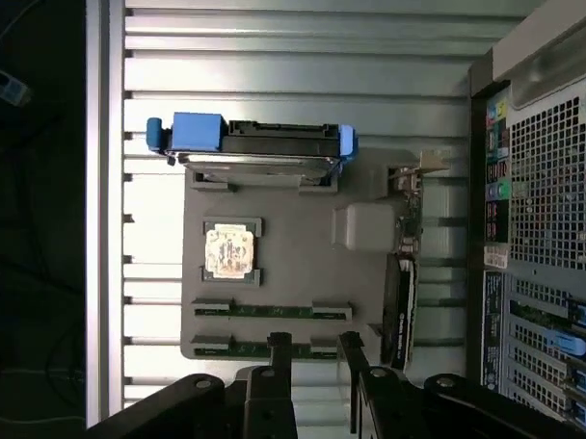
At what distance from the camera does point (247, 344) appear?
Roughly 354 millimeters.
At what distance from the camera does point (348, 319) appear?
Roughly 338 millimeters.
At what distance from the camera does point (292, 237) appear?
Roughly 358 millimeters.
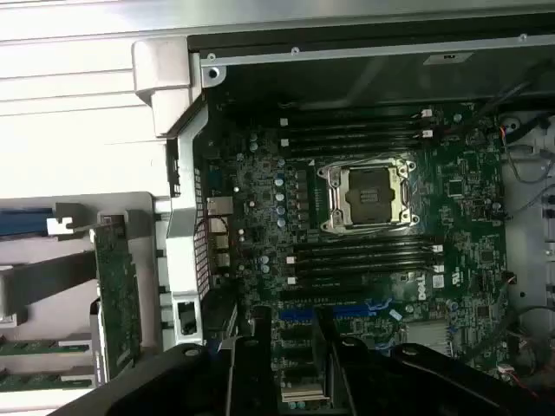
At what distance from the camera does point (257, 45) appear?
Roughly 205 millimeters.
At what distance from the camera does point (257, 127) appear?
Roughly 353 millimeters.
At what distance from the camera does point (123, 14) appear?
Roughly 366 millimeters.
